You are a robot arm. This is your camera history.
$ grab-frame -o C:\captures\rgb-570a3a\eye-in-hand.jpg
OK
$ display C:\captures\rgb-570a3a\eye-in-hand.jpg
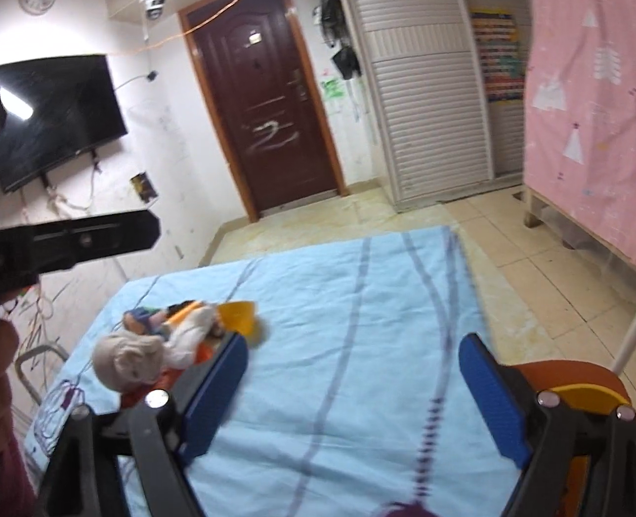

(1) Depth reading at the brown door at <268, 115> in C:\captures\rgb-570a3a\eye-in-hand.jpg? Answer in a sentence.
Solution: The camera is 2.27m from the brown door at <268, 115> in C:\captures\rgb-570a3a\eye-in-hand.jpg.
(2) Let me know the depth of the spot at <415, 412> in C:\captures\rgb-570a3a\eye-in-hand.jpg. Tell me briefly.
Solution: Close to 0.18m.
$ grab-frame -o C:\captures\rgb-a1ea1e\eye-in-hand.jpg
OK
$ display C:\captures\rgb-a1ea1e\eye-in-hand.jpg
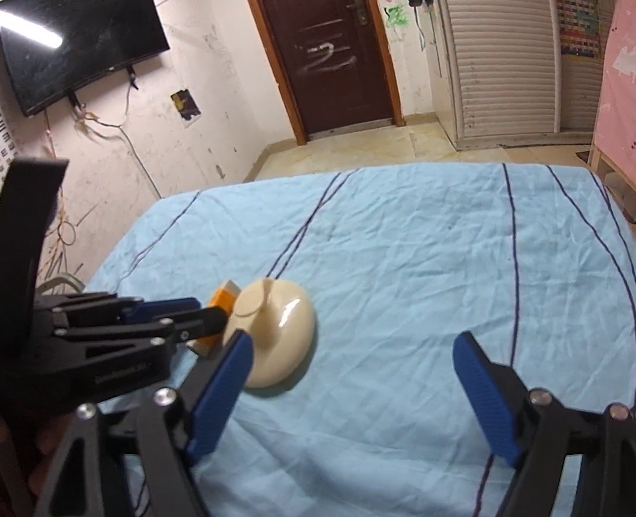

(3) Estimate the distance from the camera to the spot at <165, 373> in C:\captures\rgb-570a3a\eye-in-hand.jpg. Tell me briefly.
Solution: Maybe 0.23m.
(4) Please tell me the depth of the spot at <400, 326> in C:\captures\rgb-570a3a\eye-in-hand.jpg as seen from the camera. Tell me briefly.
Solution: 0.25m.
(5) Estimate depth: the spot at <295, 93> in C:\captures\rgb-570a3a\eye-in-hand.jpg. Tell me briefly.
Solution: Around 2.17m.
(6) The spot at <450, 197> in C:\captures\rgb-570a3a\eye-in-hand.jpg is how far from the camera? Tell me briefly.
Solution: 1.94m.
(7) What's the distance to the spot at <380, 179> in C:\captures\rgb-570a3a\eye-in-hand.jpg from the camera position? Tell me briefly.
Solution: Maybe 2.32m.
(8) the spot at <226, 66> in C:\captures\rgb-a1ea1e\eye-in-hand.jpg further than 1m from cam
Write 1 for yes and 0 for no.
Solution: 1
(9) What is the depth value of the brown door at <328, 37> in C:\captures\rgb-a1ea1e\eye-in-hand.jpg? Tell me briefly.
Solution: 1.85m.
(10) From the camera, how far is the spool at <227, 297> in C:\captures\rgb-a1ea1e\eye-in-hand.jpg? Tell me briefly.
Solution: 0.20m from the camera.
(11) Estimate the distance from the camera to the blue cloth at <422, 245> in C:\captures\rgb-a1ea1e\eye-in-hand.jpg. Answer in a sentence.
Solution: It's about 0.20m away.
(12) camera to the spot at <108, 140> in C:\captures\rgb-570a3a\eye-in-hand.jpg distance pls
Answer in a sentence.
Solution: The camera is 1.26m from the spot at <108, 140> in C:\captures\rgb-570a3a\eye-in-hand.jpg.
